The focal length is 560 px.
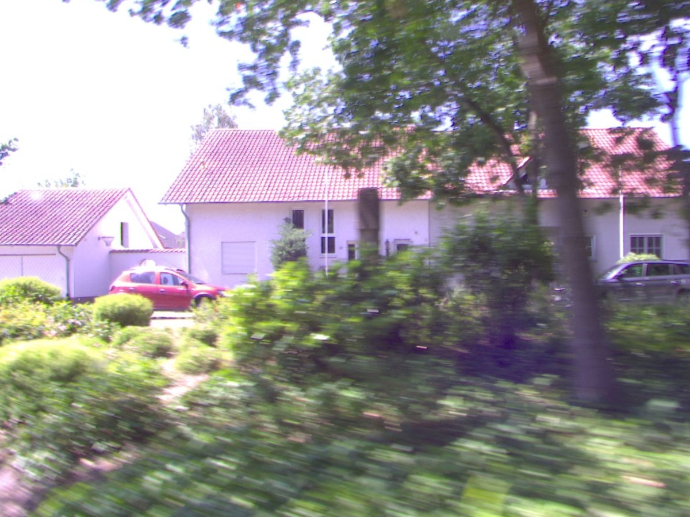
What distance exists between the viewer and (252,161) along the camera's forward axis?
26.8m

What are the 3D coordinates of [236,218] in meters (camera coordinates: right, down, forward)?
(-4.53, -1.63, 24.32)

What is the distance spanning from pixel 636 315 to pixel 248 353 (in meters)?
8.21

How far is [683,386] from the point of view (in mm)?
5510

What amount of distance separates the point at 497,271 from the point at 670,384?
3.10 meters

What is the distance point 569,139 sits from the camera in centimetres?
468

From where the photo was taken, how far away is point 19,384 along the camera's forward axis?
18.7ft

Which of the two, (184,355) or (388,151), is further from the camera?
(184,355)

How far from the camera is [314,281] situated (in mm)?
7269

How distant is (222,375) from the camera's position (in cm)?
631

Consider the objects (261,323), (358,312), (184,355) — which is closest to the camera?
(261,323)

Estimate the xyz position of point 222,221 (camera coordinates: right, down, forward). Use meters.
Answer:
(-5.16, -1.49, 24.38)

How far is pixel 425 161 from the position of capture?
16084mm

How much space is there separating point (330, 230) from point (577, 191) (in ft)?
63.8

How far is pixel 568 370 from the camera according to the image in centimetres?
623

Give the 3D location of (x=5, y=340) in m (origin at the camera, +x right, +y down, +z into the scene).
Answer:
(-4.23, 0.99, 7.34)

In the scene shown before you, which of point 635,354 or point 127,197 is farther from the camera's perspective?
point 127,197

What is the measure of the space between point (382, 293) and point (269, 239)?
59.3 feet

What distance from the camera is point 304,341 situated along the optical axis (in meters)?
6.06

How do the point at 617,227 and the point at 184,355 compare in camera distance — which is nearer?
the point at 184,355

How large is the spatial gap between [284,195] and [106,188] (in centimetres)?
817

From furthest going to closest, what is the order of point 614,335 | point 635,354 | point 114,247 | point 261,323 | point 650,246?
point 114,247
point 650,246
point 635,354
point 261,323
point 614,335

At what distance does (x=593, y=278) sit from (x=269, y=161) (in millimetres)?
23408
